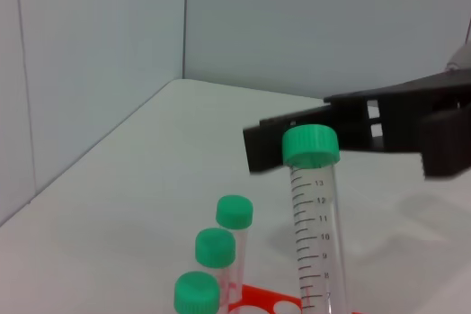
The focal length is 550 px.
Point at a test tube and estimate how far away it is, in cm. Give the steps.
Pixel: (197, 290)
Edges: (174, 299), (218, 299)
Size in pixels = 218 − 174 = 44 px
Real size ≈ 1.9 cm
Depth = focal length × real size / size in pixels = 550 × 1.9 / 44 = 23.8 cm
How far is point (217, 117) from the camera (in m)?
0.69
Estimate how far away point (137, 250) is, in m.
0.44
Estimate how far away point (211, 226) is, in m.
0.47
